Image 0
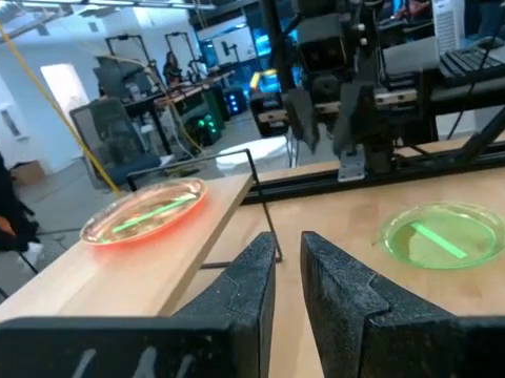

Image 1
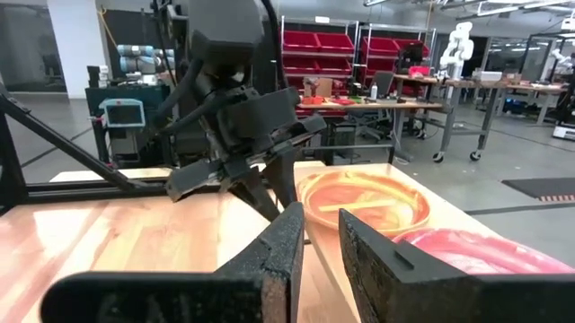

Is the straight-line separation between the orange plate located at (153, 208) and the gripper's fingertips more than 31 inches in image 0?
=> No
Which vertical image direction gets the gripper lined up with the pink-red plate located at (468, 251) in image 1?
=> Down
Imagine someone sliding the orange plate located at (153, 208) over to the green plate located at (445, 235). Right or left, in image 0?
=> Right
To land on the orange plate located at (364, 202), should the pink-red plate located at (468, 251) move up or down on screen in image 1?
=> Up
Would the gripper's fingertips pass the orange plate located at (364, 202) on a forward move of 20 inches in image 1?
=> Yes
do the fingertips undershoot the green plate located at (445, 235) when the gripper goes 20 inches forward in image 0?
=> No
